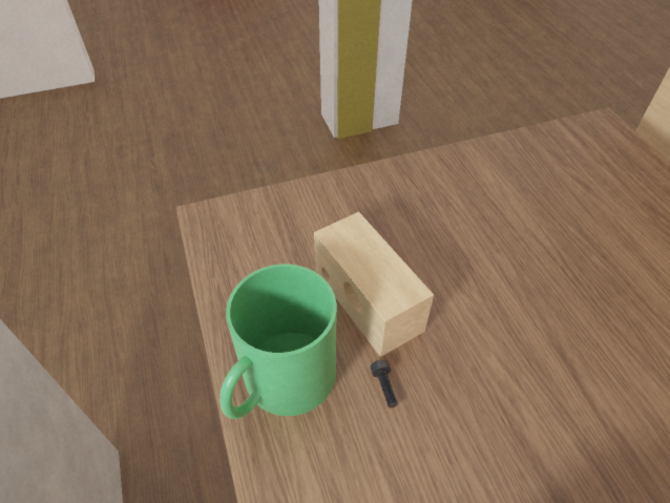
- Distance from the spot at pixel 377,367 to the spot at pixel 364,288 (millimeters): 76
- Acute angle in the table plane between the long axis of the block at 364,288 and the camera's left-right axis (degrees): 58
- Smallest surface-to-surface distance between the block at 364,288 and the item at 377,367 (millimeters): 12
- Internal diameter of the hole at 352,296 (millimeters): 33
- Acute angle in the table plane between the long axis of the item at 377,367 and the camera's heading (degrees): 14
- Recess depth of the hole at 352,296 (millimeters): 8
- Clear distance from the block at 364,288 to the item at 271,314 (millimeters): 40
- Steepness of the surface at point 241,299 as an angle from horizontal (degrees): 90
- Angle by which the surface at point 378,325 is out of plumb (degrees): 0
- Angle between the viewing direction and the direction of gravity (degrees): 40
